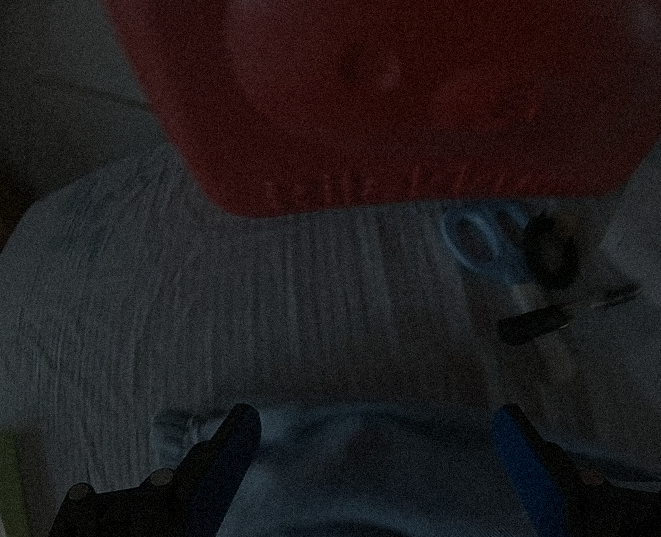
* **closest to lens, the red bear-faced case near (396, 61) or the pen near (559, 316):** the red bear-faced case
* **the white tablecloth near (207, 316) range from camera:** 176 mm
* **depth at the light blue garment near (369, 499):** 116 mm
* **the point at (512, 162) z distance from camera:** 152 mm
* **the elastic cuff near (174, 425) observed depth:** 152 mm
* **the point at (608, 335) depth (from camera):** 145 mm
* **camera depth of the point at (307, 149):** 149 mm
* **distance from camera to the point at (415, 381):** 148 mm
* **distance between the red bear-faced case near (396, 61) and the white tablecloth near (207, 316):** 153 mm
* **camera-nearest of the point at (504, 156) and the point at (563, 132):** the point at (563, 132)
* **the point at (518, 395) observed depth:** 138 mm
